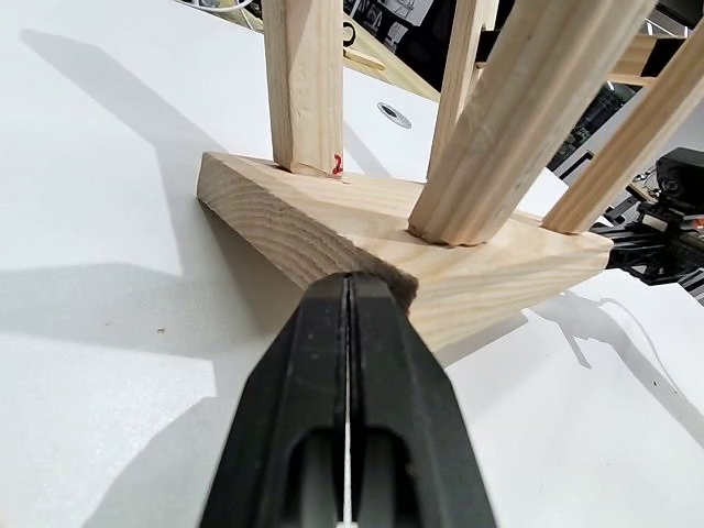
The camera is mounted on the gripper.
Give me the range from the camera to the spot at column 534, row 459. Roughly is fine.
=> 0.18 m
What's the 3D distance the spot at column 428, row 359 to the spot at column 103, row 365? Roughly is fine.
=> 0.10 m
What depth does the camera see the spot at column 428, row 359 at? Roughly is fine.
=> 0.06 m
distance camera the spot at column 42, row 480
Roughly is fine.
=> 0.08 m
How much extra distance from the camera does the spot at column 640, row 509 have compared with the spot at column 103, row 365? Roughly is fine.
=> 0.09 m
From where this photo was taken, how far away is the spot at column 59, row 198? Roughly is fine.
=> 0.13 m
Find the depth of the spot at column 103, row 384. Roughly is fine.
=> 0.10 m
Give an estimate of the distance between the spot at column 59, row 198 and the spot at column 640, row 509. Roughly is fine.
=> 0.34 m
